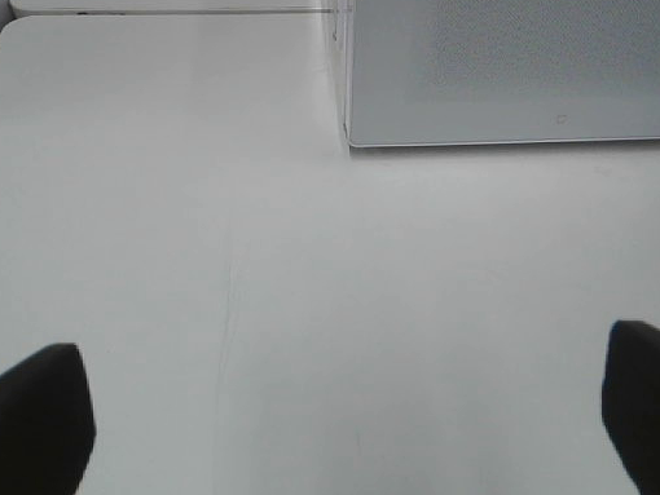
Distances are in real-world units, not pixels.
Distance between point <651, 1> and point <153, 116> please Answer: ~41cm
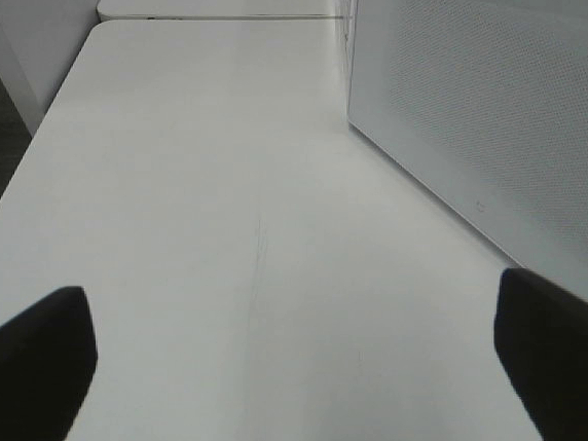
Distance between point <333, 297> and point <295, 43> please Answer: ~38cm
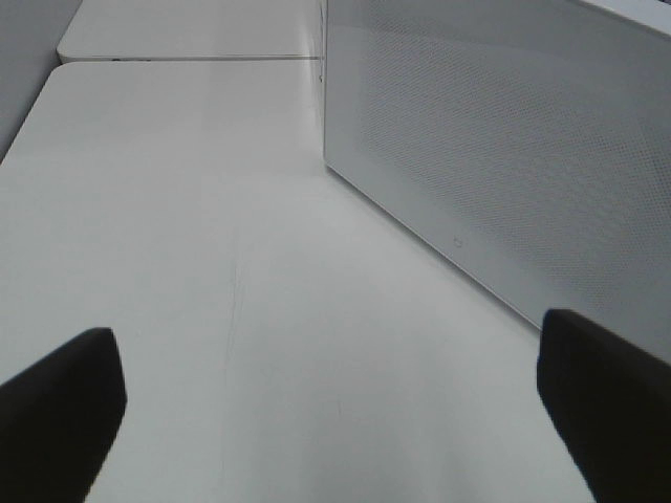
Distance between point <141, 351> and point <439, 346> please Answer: ~24cm
